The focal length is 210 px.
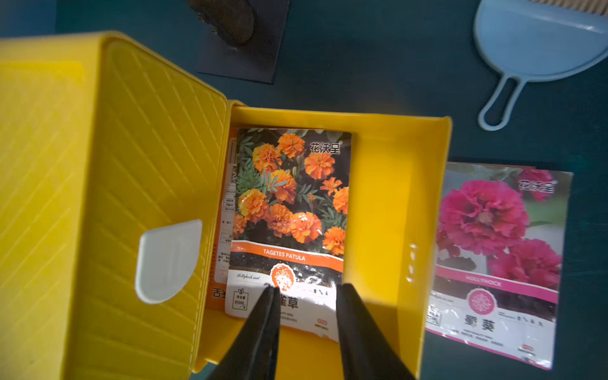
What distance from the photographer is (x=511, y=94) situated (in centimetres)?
22.4

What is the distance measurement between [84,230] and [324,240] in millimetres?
145

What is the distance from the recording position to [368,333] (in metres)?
0.07

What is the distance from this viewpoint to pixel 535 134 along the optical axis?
21.8 centimetres

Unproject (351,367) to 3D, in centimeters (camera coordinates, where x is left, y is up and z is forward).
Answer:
(-1.7, -6.1, 7.5)

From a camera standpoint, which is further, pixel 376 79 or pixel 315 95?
pixel 315 95

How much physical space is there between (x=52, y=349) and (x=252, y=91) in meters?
0.30

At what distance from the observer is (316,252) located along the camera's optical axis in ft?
0.60

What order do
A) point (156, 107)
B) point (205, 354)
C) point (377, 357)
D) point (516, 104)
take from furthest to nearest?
point (516, 104)
point (205, 354)
point (156, 107)
point (377, 357)

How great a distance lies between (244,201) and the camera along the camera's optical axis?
0.20 meters

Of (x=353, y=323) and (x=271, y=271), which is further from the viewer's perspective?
(x=271, y=271)

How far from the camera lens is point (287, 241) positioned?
0.619ft

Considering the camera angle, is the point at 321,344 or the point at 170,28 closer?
the point at 321,344

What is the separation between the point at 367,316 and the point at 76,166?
0.405ft

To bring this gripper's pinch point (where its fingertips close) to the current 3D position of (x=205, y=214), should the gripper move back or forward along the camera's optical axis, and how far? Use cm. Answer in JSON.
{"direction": "forward", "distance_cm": 4.8}

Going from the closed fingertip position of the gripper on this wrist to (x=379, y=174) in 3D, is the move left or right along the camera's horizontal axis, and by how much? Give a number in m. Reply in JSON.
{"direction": "right", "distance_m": 0.067}

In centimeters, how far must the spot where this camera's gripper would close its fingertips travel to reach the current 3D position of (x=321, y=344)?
11.8

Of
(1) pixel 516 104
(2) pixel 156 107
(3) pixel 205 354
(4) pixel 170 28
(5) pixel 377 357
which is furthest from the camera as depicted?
(4) pixel 170 28

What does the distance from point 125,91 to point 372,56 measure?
265mm

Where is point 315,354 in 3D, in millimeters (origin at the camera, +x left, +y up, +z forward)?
(-10, -131, 173)

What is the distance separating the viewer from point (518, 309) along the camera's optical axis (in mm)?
211

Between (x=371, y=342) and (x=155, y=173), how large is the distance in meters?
0.12

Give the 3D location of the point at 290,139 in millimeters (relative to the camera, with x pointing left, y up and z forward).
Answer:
(11, 34, 184)

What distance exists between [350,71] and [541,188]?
23.4 cm

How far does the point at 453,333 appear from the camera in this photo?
22.6cm

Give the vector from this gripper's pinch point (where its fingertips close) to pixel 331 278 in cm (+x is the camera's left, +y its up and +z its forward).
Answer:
(-1.9, -2.6, 8.6)

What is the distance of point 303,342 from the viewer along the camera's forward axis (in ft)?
0.60
